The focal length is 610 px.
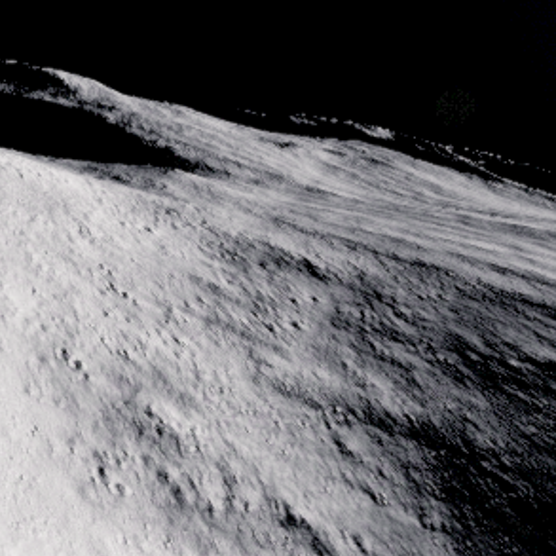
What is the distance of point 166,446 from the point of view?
1334 inches

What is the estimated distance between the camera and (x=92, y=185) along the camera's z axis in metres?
70.6

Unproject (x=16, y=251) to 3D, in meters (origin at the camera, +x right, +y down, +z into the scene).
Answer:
(-17.83, -2.21, 44.14)

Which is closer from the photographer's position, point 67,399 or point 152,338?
point 67,399

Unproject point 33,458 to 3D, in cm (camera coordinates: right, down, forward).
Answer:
(-1022, 731, 2885)

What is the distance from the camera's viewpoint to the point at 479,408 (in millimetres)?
48346

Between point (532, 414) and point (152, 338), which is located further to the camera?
point (532, 414)

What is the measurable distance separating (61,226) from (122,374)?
20.0m

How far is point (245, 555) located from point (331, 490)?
7.77m

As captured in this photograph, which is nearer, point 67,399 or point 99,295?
point 67,399

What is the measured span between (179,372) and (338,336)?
18.3 m

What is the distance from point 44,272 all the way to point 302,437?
20.7 metres

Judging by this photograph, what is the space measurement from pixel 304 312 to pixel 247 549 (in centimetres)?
2947

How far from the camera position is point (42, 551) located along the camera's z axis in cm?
2425

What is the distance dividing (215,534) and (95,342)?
14603mm

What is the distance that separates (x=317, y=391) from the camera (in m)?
45.2

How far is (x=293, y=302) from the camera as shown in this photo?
59308mm

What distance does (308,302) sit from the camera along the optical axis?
60419 millimetres

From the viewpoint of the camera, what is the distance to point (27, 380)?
33.3 m

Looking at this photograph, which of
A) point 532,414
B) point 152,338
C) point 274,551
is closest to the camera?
point 274,551

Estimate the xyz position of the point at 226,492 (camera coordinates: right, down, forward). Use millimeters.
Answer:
(-2305, 10225, 32870)

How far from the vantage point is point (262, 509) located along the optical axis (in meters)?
32.9

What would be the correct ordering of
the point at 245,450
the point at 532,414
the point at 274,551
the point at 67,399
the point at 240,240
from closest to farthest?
the point at 274,551
the point at 67,399
the point at 245,450
the point at 532,414
the point at 240,240
